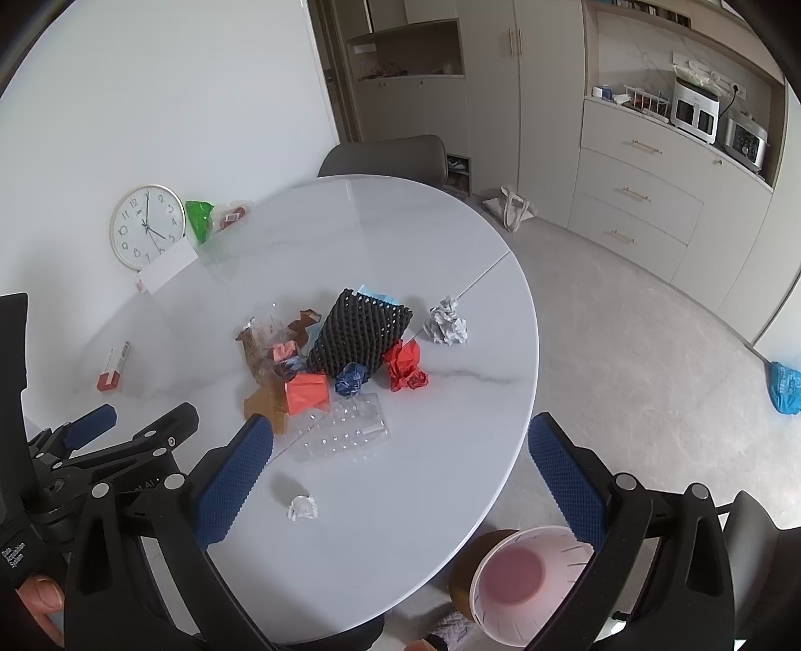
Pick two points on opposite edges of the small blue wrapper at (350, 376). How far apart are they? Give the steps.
Physical size ≈ 4.5 cm
Endpoints: (343, 396), (356, 362)
Size in pixels = √((356 - 343)² + (396 - 362)²) = 36 px
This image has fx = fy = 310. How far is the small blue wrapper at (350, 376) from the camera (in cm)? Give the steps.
Distance from the camera = focal length × physical size / size in pixels = 310 × 4.5 / 36 = 38.8 cm
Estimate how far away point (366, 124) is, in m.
2.398
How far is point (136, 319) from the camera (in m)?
0.627
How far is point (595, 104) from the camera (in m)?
1.051
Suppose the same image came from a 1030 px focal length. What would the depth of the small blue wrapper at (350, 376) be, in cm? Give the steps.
Distance from the camera = focal length × physical size / size in pixels = 1030 × 4.5 / 36 = 128.8 cm
